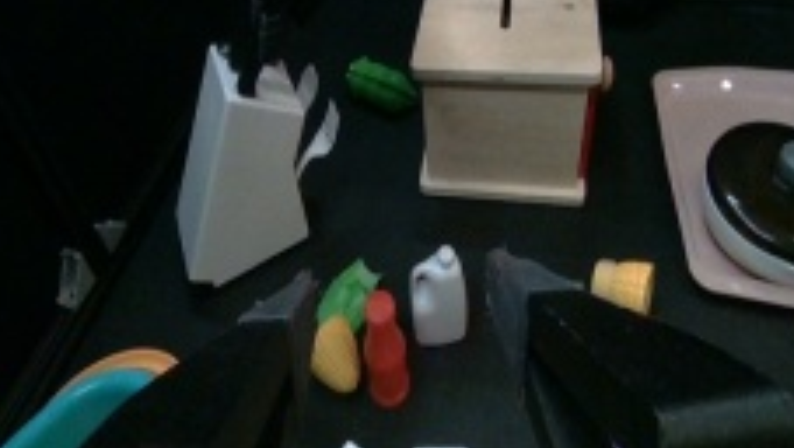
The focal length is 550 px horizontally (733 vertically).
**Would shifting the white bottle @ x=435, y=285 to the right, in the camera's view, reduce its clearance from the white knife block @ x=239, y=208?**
no

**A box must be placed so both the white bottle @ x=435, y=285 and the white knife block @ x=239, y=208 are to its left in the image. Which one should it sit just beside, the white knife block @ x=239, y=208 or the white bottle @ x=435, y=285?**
the white bottle

